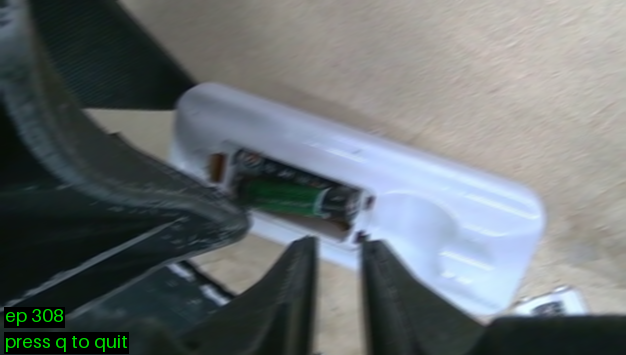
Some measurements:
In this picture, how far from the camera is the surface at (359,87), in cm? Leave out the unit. 18.3
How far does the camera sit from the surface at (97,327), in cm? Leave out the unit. 3.6
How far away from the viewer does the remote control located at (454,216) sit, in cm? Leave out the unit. 16.7
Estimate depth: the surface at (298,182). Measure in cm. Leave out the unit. 18.0
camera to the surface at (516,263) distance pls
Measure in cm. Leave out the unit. 17.0
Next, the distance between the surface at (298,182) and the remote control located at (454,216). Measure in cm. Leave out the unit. 5.3
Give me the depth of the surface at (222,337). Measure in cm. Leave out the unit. 7.8
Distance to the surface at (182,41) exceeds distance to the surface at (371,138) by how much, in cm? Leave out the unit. 2.8
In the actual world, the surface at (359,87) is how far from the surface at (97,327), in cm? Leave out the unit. 15.6
